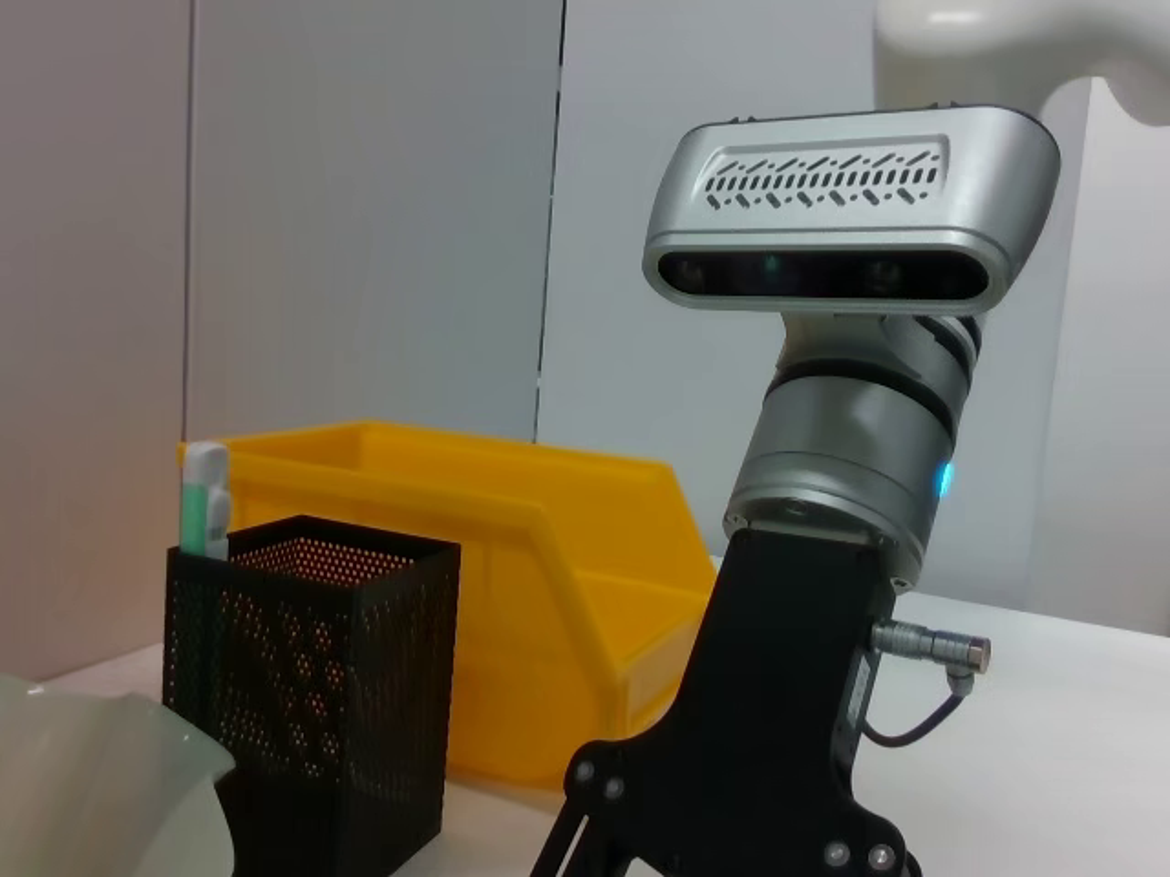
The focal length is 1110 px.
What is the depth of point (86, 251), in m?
0.52
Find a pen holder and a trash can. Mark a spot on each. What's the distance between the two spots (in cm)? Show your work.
Pen holder: pixel (313, 675), depth ≈ 35.1 cm
Trash can: pixel (532, 565), depth ≈ 43.1 cm
Gap in the image plane ≈ 7.0 cm
Depth gap = 43.1 - 35.1 = 8.0 cm
Distance = √(gap in the image plane² + depth gap²) = √(7.0² + 8.0²) = 10.6 cm
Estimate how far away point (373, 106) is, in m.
0.69
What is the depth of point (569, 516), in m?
0.57
